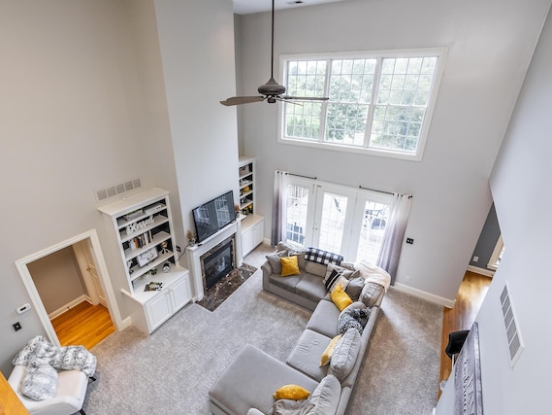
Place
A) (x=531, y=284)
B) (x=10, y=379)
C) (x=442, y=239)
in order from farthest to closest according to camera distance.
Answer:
1. (x=442, y=239)
2. (x=10, y=379)
3. (x=531, y=284)

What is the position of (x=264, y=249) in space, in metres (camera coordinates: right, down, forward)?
(-0.34, 1.14, 8.00)

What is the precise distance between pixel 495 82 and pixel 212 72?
4524mm

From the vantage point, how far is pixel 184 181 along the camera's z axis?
204 inches

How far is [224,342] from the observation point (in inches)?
205

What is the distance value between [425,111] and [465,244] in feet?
8.49

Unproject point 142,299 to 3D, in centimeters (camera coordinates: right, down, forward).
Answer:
(-235, 161, 500)

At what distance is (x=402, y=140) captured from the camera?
5.77m

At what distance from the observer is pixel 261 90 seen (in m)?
3.13

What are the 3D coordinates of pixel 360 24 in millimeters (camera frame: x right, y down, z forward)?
(1514, -3303, 5372)

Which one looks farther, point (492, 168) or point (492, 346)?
point (492, 168)

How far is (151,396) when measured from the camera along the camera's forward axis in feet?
14.1

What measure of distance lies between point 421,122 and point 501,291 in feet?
11.4

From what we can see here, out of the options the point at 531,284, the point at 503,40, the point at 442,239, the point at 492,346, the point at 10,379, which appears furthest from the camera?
the point at 442,239

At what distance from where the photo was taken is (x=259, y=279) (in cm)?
685

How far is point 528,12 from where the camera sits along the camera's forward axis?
13.7ft

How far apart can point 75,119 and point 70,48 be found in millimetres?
918

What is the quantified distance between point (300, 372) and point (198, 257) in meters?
2.85

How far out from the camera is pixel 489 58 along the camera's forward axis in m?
4.58

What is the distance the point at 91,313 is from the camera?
5.75m

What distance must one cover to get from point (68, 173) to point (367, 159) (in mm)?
5298

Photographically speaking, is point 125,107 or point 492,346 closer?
point 492,346

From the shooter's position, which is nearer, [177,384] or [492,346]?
[492,346]
